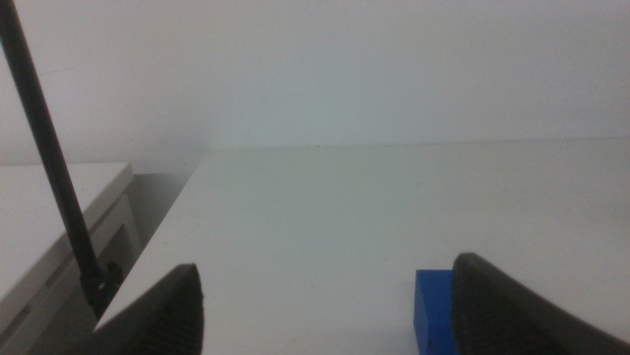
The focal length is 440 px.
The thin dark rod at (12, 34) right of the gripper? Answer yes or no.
No
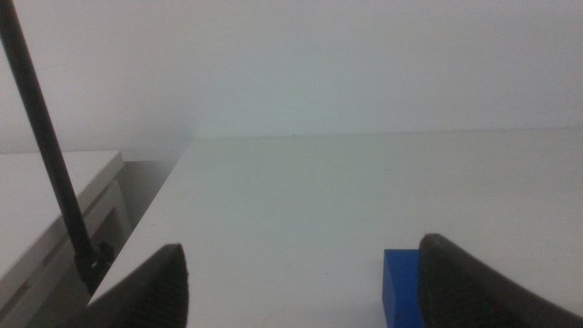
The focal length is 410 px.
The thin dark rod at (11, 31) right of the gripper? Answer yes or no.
No
